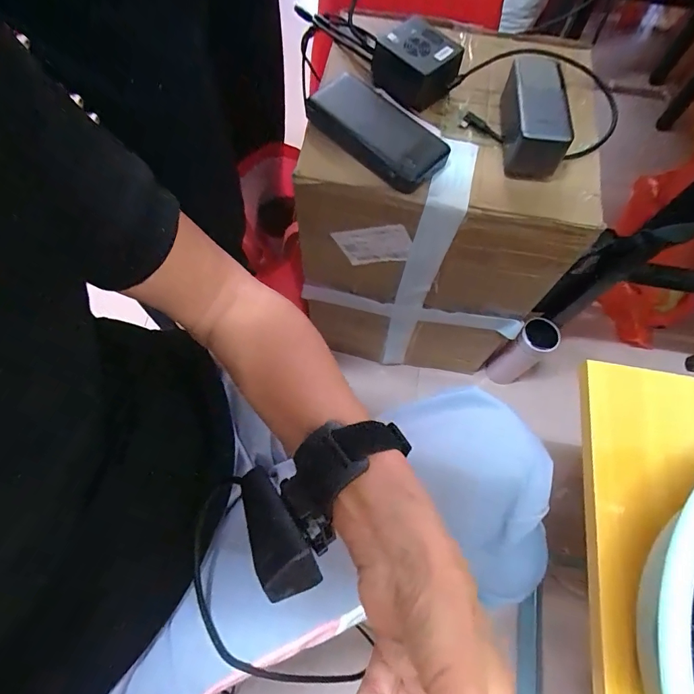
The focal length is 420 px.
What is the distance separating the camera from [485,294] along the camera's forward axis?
23.63 inches

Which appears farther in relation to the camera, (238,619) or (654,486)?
(654,486)

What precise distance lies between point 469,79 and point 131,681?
67.9 centimetres

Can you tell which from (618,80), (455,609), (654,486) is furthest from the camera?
(618,80)

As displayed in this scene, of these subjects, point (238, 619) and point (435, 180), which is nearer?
point (238, 619)

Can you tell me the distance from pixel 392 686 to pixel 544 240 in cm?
43.9

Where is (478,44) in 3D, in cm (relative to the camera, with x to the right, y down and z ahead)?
(17.2, -39.7, 55.2)

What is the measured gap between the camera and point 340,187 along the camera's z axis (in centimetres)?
45.9

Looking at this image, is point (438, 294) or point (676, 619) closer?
point (676, 619)

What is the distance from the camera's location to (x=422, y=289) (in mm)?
615

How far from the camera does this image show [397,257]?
0.555 meters

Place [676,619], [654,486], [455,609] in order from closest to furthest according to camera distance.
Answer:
1. [455,609]
2. [676,619]
3. [654,486]

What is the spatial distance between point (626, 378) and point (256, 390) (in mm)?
307

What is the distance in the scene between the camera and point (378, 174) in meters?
0.459

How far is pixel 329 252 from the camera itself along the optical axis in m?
0.589

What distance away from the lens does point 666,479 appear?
14.38 inches

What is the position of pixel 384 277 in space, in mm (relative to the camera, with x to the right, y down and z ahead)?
(54, -100, 602)

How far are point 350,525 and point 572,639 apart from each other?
72.6 centimetres

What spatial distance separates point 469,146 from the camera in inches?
18.92

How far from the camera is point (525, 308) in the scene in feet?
2.011

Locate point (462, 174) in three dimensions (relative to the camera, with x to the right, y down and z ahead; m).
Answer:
(0.128, -0.192, 0.466)

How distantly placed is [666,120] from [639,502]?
110.5cm

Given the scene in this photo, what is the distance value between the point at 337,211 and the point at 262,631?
418 mm
